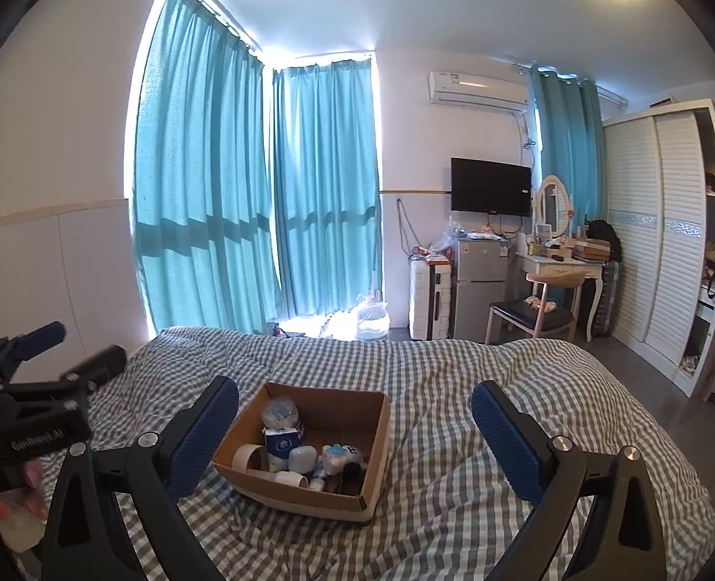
less depth (point [304, 355] vs point [548, 230]) = point [304, 355]
point [401, 150] distance from viewpoint = 216 centimetres
more distant: point [248, 381] or point [385, 184] = point [385, 184]
depth to point [555, 242] = 200 centimetres
point [304, 355] to point [248, 381] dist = 17 centimetres
point [344, 82] distance to camera = 210 centimetres
